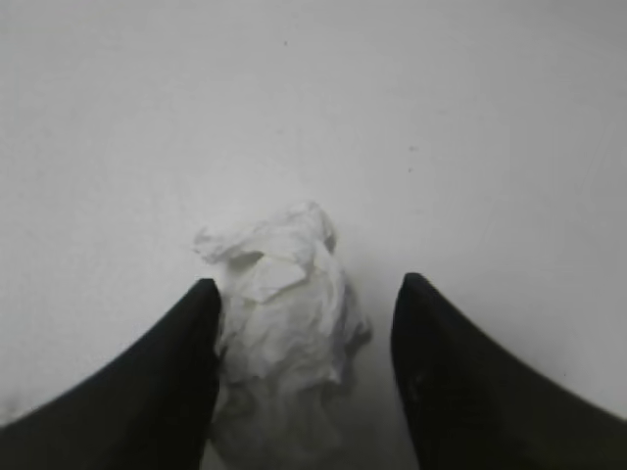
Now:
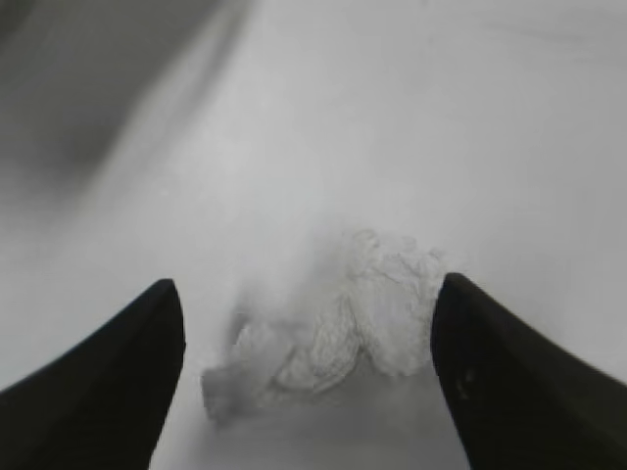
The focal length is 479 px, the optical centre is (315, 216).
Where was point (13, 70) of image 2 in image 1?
out of view
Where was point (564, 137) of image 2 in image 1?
out of view
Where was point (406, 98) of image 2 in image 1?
out of view
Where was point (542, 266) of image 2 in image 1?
out of view
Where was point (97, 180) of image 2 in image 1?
out of view
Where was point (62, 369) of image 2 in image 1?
on the gripper
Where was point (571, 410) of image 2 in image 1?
on the gripper
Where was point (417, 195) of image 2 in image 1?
out of view
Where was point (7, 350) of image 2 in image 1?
out of view
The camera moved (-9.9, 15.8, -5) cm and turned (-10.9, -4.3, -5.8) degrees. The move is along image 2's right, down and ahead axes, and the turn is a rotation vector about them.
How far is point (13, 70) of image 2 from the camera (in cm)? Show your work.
Same point in image 1: out of view, so can't triangulate
Depth by eye: about 17.4 cm
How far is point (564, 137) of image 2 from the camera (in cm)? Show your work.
Same point in image 1: out of view, so can't triangulate
Depth by eye: about 17.5 cm
